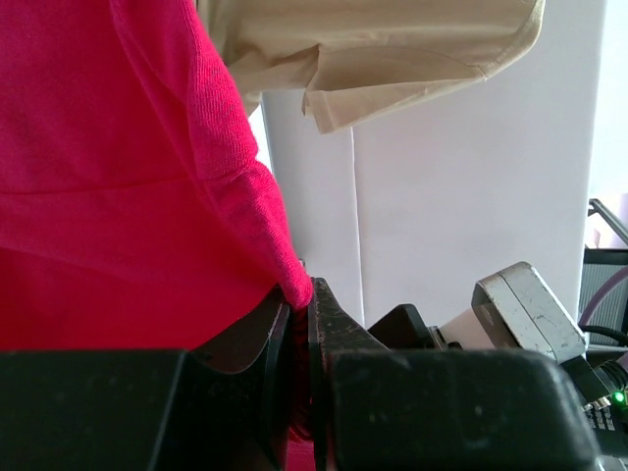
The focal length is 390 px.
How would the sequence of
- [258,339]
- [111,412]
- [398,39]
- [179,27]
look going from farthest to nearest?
1. [398,39]
2. [179,27]
3. [258,339]
4. [111,412]

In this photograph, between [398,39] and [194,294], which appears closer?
[194,294]

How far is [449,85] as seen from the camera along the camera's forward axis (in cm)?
42.5

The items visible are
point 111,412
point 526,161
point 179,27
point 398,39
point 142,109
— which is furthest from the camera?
point 526,161

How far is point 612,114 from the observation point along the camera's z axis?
64.91 inches

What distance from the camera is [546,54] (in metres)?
0.56

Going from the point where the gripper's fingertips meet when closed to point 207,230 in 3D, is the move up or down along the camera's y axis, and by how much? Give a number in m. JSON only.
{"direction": "up", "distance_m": 0.021}

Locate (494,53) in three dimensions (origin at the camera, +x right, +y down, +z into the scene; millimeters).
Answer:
(194, -205, 416)

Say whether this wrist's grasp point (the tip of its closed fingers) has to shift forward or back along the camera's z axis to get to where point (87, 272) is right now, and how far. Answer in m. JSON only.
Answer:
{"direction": "forward", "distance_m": 0.021}

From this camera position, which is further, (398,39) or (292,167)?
(292,167)

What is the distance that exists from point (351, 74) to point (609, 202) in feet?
6.15

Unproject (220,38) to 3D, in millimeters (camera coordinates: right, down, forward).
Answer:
(-134, -281, 529)

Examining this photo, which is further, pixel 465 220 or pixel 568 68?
pixel 465 220

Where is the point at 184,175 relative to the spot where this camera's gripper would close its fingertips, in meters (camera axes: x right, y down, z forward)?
(-0.047, -0.042, 0.003)

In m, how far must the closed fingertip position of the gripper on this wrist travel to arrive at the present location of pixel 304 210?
0.66

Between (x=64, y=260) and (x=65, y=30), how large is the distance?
3.64 inches

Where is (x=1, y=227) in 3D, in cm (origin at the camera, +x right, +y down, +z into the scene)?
(-13.6, -0.6, 16.3)

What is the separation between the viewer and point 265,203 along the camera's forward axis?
0.11m

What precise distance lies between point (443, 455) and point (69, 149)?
0.589 feet

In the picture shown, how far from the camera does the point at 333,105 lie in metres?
0.45

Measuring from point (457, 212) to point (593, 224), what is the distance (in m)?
1.56

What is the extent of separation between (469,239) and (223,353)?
710mm

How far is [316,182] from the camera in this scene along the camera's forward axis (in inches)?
30.35

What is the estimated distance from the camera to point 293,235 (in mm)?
839

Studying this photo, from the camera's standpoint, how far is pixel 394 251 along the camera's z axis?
778 mm

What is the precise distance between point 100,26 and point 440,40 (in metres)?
0.39

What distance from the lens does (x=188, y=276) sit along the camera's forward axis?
0.529ft
